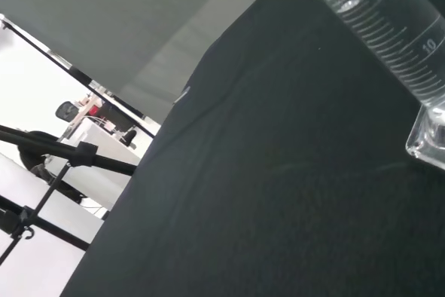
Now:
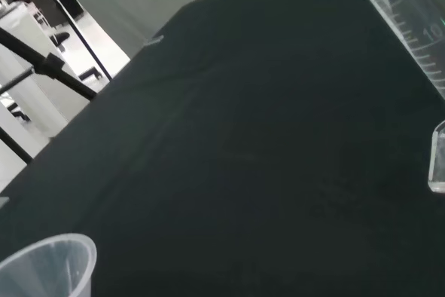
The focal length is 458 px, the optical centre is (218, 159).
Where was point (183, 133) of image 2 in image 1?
[213, 171]
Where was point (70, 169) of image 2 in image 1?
[112, 255]
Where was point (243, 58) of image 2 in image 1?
[264, 67]
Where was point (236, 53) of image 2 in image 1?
[257, 66]
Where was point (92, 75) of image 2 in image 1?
hidden
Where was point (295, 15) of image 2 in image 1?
[310, 0]
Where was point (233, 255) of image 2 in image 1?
out of view
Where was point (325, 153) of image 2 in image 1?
[382, 122]
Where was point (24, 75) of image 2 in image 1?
[63, 172]
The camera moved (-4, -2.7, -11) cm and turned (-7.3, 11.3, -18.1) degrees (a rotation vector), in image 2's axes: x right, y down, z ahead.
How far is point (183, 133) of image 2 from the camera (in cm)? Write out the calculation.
In image 1: (213, 171)
Lens distortion: small
Without the rotation = (213, 171) rotated by (7.3, -11.3, 18.1) degrees = (128, 96)
Disparity in x = 128 − 183 = -55 px
Pixels from centre = 128 − 218 = -90 px
Depth = (focal length × move right − pixels from centre × move ahead) / disparity = (458 × (-4) − (-90) × (-11)) / (-55) = (-1832 − 990) / (-55) = -2822 / (-55) = 51.3 cm
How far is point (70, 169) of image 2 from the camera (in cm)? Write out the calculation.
In image 1: (112, 255)
Lens distortion: small
Without the rotation = (112, 255) rotated by (7.3, -11.3, 18.1) degrees = (-3, 147)
Disparity in x = -3 − 70 = -73 px
Pixels from centre = -3 − 218 = -221 px
Depth = (focal length × move right − pixels from centre × move ahead) / disparity = (458 × (-4) − (-221) × (-11)) / (-73) = (-1832 − 2431) / (-73) = -4263 / (-73) = 58.4 cm
